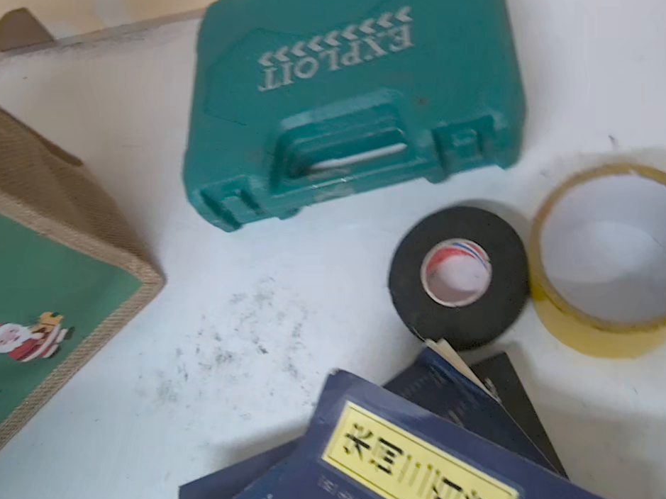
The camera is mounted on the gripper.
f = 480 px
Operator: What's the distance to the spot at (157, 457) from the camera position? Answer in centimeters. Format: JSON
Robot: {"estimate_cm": 34.2}
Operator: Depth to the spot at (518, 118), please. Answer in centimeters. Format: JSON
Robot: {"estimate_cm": 30.4}
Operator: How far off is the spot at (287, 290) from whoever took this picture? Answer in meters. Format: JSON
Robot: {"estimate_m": 0.363}
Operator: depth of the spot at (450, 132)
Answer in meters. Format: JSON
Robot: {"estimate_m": 0.310}
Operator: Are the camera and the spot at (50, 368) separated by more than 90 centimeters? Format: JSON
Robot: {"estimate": false}
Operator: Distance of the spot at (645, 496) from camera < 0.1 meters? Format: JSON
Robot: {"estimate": false}
